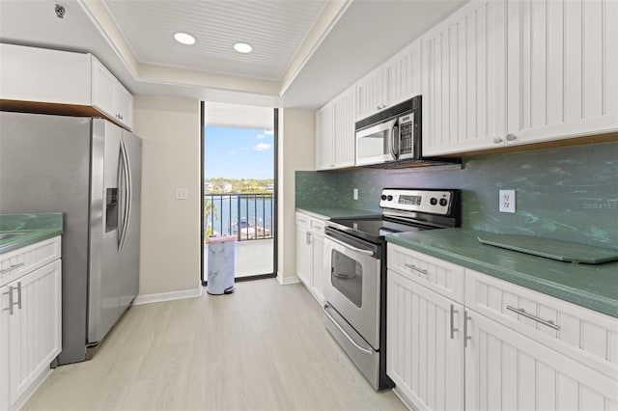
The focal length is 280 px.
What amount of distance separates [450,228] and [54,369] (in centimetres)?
285

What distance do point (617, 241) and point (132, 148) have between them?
3.38m

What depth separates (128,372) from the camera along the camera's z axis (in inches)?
74.2

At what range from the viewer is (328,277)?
237 centimetres

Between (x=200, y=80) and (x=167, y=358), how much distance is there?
2480 millimetres

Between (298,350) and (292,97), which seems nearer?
(298,350)

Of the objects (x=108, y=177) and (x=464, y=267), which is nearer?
(x=464, y=267)

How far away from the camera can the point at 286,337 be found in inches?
91.4

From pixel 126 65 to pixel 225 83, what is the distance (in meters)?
0.87

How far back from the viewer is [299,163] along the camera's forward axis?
362cm

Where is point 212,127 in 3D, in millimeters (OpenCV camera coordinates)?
(-1251, -1012, 3672)

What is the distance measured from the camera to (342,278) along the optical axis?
6.98 feet

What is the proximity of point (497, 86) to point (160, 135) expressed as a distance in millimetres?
3039

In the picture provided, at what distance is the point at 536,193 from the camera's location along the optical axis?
148 cm

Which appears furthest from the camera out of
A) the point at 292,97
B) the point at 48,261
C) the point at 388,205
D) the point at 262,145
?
the point at 262,145

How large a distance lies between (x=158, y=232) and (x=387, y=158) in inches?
99.2

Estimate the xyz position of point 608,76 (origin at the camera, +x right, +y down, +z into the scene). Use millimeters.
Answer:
(1035, -445, 974)

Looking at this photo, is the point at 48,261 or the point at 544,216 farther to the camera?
the point at 48,261

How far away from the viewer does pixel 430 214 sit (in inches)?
83.4

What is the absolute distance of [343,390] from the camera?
1711 mm

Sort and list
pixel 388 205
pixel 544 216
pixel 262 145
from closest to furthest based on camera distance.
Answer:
1. pixel 544 216
2. pixel 388 205
3. pixel 262 145

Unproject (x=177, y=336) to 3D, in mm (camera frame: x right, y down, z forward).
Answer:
(-1096, 1088, 2346)

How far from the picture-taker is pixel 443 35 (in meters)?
1.63
